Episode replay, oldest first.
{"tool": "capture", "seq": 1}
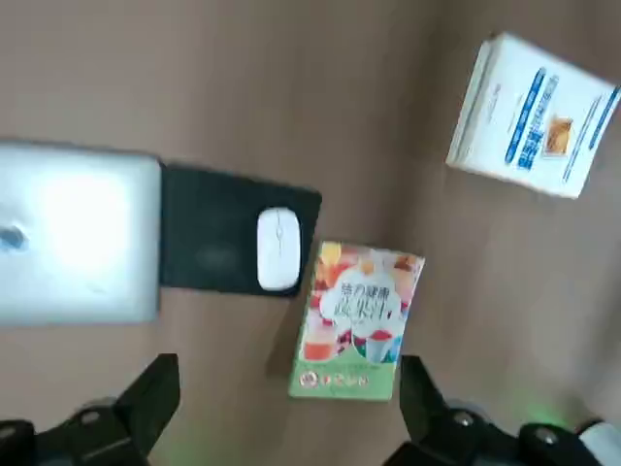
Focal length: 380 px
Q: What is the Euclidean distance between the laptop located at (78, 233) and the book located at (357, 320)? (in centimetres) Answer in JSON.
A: {"result_cm": 38.9}
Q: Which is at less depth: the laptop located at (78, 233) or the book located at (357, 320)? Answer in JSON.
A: {"result": "laptop"}
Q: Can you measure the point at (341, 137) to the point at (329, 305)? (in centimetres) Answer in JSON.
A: {"result_cm": 24.0}
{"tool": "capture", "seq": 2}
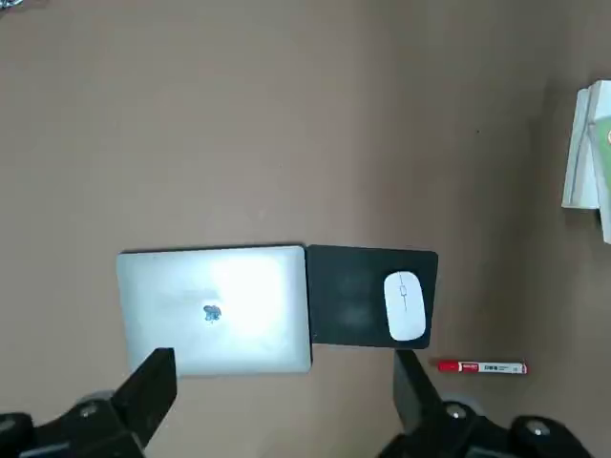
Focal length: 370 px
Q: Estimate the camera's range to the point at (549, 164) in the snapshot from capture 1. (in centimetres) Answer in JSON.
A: {"result_cm": 55.7}
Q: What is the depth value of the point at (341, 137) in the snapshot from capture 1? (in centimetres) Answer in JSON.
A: {"result_cm": 49.7}
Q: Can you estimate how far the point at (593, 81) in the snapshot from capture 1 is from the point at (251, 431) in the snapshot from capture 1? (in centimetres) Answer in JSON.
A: {"result_cm": 74.1}
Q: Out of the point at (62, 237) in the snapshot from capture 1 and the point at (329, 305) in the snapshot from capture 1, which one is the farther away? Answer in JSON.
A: {"result": "point at (329, 305) in the snapshot from capture 1"}
